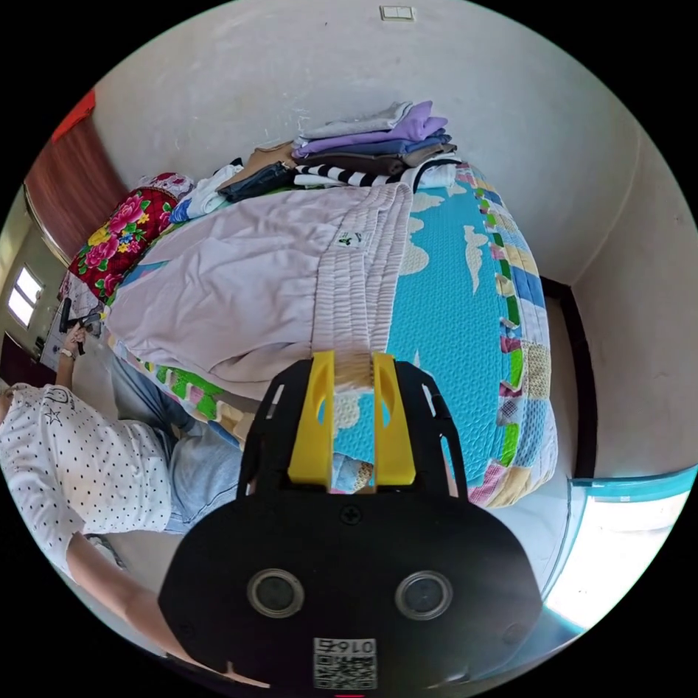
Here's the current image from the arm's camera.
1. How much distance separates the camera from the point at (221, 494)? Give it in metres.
Approx. 0.257 metres.
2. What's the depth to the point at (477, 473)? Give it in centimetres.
Approx. 13.4 centimetres.
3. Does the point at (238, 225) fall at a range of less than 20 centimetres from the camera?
No.
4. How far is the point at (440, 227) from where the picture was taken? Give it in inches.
Approx. 10.6 inches.
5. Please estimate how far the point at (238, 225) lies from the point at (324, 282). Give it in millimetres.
Approx. 369 millimetres.
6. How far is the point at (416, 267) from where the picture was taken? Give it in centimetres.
Approx. 23.6 centimetres.
